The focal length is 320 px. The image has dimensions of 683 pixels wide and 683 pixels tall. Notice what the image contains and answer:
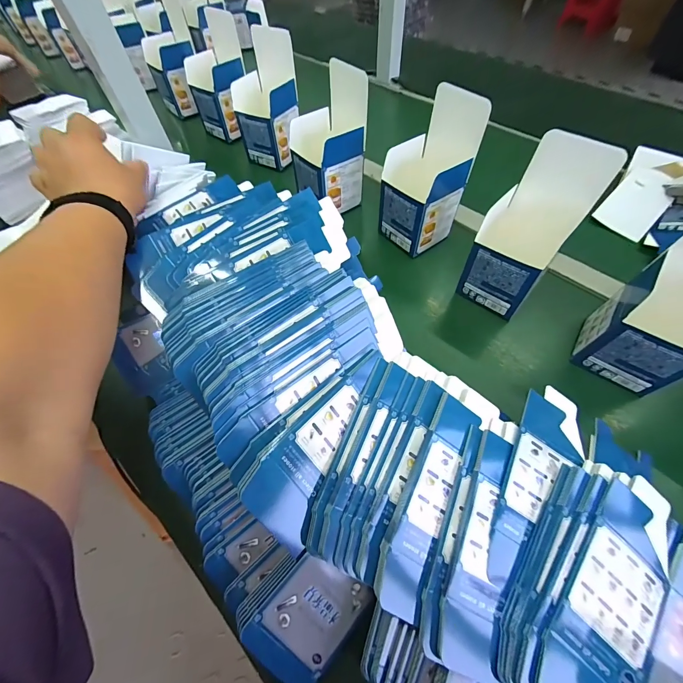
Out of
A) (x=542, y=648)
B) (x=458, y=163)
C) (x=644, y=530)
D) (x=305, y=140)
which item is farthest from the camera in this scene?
(x=305, y=140)

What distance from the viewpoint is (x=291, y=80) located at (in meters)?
0.55

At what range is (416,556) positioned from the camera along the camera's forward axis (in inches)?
9.10

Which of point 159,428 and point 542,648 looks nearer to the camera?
point 542,648

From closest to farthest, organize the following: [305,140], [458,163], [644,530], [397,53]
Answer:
[644,530], [458,163], [305,140], [397,53]

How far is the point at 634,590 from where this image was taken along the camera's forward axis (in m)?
0.23

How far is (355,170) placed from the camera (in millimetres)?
500

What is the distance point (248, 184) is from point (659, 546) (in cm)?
57.4

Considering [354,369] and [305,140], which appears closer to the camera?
[354,369]

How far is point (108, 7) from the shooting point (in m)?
0.77

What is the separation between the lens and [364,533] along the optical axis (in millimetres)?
236

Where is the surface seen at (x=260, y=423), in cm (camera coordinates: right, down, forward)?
(-6.5, 6.6, 25.5)

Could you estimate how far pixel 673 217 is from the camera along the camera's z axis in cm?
48.2

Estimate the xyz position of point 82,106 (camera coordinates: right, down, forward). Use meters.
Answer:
(-0.472, -0.428, 0.582)

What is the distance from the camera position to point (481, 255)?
38.1 centimetres

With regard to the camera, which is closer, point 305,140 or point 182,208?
point 182,208

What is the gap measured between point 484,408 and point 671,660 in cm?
21.0

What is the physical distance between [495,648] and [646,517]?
6.26 inches

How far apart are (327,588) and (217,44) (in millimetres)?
891

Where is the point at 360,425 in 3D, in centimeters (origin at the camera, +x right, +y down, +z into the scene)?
(1.6, 7.1, 26.8)

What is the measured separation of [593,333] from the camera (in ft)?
1.18

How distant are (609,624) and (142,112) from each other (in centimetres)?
74.3

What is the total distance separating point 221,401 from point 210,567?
132 millimetres
